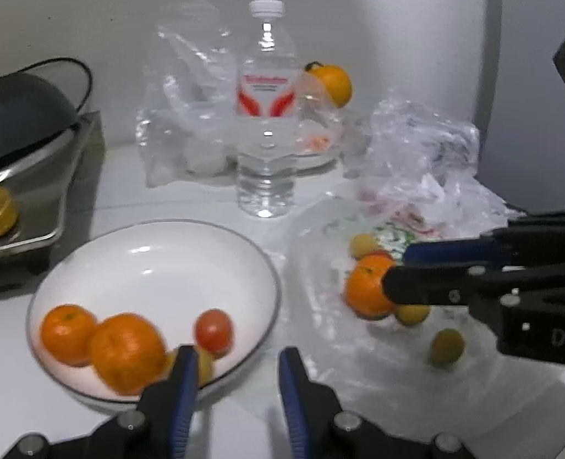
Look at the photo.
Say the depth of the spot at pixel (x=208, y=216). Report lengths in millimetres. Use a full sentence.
The spot at pixel (x=208, y=216) sits 358 mm from the camera.
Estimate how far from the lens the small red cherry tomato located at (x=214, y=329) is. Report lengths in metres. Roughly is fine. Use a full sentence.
In camera coordinates, the small red cherry tomato located at (x=214, y=329) has a depth of 0.19 m.
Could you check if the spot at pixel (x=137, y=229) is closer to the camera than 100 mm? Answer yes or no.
no
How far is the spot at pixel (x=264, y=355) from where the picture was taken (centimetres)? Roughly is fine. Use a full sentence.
The range from the camera to the spot at pixel (x=264, y=355) is 21 cm.
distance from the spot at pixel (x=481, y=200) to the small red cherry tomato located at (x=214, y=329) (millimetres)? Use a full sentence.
Measured point to point, the spot at pixel (x=481, y=200) and the small red cherry tomato located at (x=214, y=329) are 337 mm apart.
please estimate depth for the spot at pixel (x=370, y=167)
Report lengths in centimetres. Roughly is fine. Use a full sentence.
From the viewpoint of this photo, the spot at pixel (x=370, y=167) is 36 cm away.
